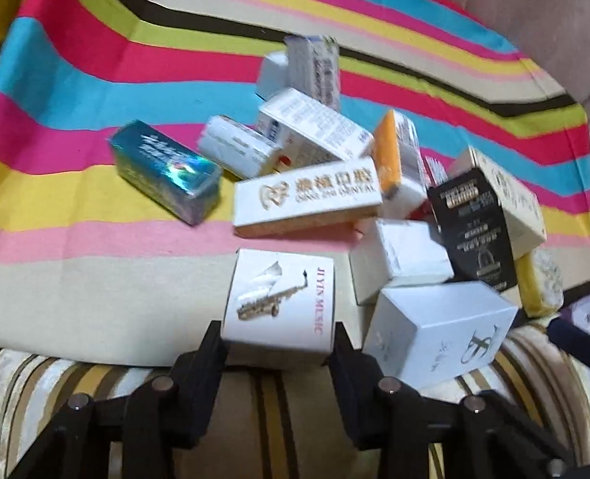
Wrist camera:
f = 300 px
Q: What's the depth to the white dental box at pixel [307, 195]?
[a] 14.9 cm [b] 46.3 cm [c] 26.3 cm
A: [a]
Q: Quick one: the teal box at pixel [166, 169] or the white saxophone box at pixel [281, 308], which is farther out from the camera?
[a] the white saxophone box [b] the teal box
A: [b]
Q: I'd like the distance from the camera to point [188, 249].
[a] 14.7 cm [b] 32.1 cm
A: [a]
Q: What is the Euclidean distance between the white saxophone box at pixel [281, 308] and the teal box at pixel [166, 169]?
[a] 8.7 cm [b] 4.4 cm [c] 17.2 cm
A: [a]
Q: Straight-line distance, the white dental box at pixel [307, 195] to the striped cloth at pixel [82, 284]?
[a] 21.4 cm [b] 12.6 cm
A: [b]
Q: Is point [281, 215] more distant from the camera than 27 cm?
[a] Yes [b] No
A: [b]
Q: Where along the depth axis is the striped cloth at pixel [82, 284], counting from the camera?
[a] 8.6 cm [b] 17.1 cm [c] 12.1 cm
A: [c]
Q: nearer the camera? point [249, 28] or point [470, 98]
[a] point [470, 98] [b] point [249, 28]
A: [b]
